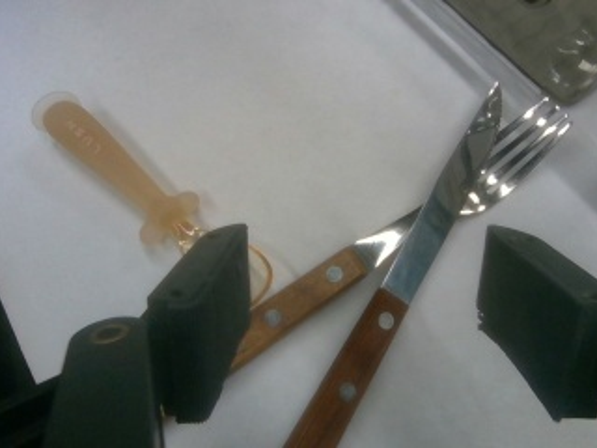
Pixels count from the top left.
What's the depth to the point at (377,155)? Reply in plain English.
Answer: That's 177 millimeters.
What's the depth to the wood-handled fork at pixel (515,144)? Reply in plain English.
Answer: That's 170 millimeters.
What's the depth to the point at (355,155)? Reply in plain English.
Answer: That's 177 millimeters.
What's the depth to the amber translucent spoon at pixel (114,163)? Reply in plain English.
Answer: That's 169 millimeters.
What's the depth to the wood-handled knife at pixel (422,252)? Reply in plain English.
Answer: That's 152 millimeters.
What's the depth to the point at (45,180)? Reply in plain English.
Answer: That's 184 millimeters.
